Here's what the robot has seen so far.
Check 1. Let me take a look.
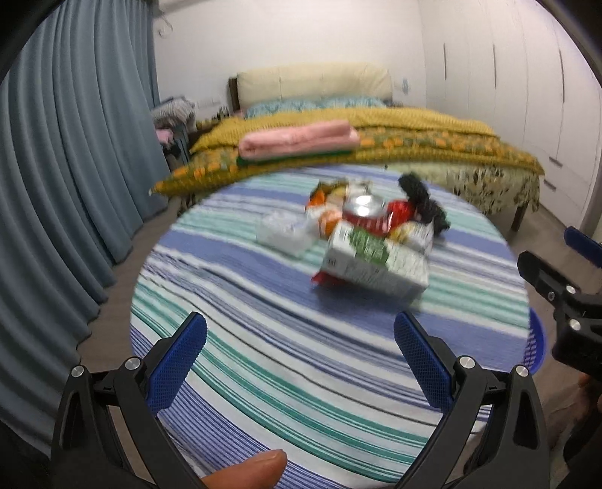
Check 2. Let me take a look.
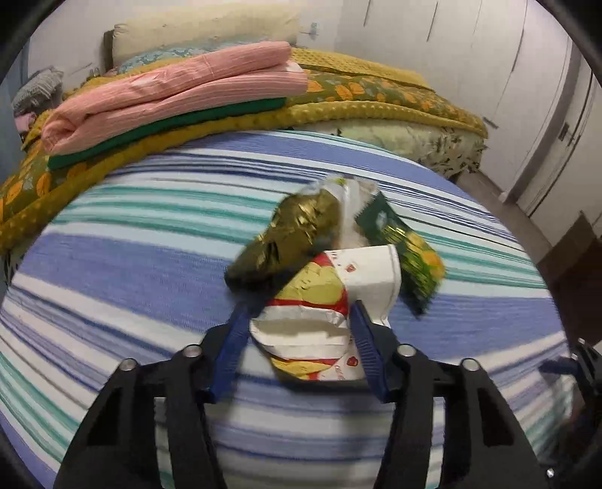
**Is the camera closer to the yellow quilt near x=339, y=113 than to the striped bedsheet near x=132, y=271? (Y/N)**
N

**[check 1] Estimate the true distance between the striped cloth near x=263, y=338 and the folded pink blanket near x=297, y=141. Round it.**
Close to 0.52 m.

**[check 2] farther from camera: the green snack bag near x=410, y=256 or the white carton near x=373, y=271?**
the green snack bag

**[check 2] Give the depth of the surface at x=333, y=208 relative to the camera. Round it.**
Estimated at 0.14 m.

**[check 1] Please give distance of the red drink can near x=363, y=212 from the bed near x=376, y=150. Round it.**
approx 0.47 m

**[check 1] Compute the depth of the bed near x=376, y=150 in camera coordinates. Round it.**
0.64 m, roughly.

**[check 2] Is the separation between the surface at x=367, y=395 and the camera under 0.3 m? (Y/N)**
Y

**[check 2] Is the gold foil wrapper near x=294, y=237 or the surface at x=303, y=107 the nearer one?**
The gold foil wrapper near x=294, y=237 is closer to the camera.

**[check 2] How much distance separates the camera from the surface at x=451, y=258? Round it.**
Around 0.18 m.

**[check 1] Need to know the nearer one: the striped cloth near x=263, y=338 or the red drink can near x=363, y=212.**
The striped cloth.

